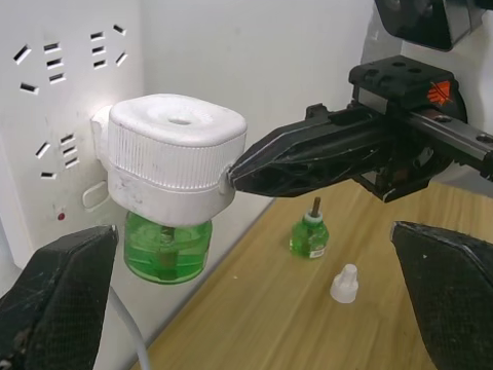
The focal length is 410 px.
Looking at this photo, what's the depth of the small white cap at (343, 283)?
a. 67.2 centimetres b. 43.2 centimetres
b.
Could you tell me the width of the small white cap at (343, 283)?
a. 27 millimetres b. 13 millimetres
a.
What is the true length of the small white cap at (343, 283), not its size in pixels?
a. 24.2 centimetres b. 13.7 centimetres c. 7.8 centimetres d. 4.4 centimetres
d.
